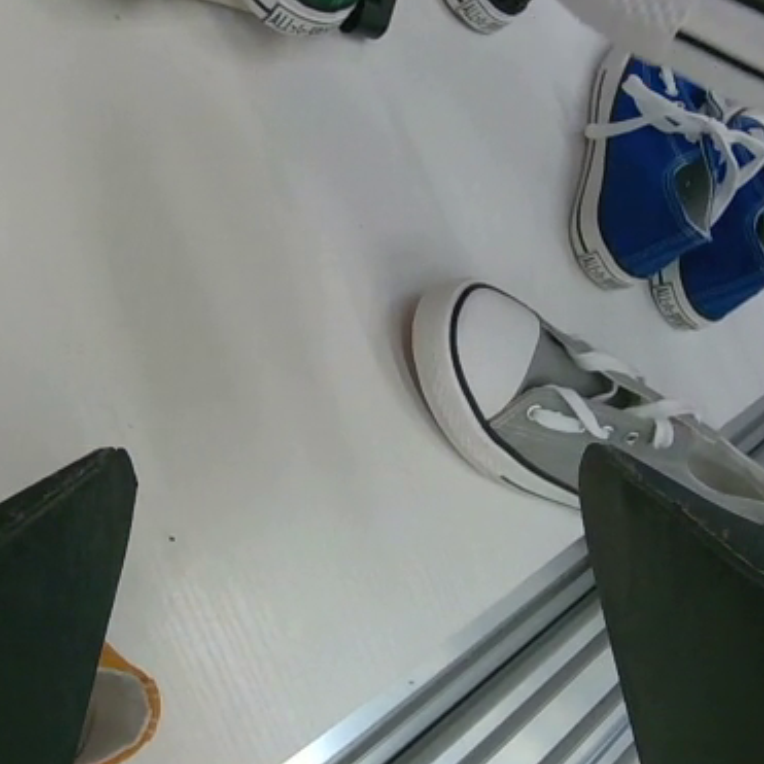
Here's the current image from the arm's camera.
**If the grey shoe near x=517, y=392 were reflected across the gripper in the camera view, which side of the gripper would it end up on, right or left? Return JSON.**
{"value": "left"}

**Holding the grey shoe still, which way must the gripper be shifted, left or right as the camera sees it, to end up at the grey shoe? Return JSON.**
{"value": "right"}

